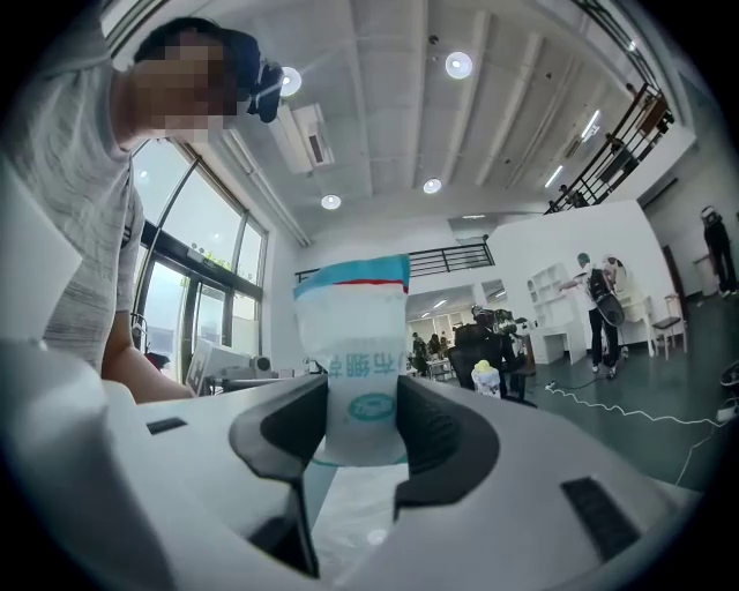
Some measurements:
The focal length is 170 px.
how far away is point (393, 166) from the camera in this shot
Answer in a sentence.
It's 15.3 ft away.
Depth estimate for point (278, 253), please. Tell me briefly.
Approximately 14.3 ft.
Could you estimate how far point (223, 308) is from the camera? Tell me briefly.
Depth: 8.9 ft.
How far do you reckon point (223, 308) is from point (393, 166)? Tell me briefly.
19.0 ft
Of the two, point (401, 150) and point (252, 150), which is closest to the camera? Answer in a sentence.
Point (252, 150) is closest.
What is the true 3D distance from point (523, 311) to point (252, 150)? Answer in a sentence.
They're about 25.6 ft apart.
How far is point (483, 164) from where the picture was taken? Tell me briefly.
15.1 ft, roughly.
